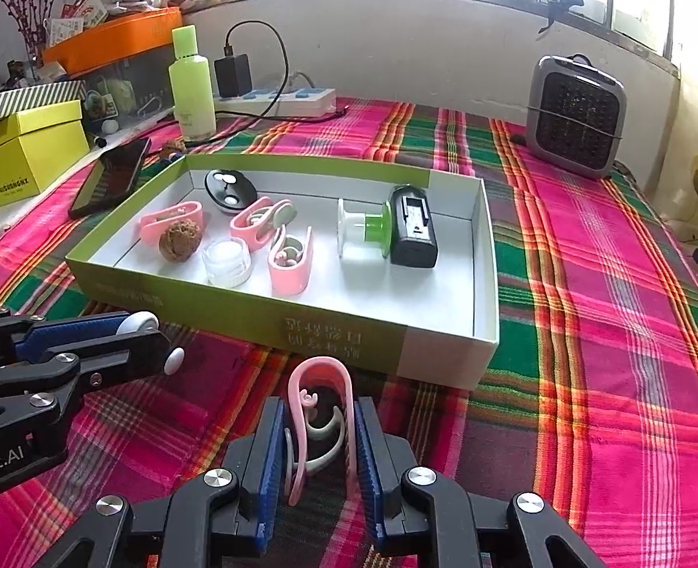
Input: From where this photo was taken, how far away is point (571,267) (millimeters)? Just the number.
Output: 224
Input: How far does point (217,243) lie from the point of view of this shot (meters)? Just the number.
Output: 0.202
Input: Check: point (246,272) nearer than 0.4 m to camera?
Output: Yes
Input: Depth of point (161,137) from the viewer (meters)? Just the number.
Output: 0.442
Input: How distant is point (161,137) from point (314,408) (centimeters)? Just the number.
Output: 49.2
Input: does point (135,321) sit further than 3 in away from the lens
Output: Yes
